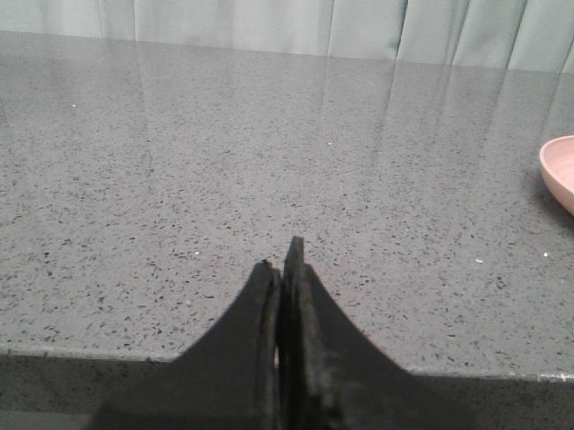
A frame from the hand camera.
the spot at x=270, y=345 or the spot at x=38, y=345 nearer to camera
The spot at x=270, y=345.
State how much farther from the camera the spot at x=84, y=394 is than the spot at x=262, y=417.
About 12.8 centimeters.
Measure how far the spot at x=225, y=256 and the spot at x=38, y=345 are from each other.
About 9.4 centimeters.
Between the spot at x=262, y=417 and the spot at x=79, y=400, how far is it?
About 16.6 centimeters.
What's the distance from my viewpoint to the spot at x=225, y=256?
About 24.0 centimeters.
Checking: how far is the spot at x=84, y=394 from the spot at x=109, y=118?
About 29.0 centimeters.
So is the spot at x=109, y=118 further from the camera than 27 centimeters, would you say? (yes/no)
Yes.
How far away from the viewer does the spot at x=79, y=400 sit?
About 18.6 centimeters.
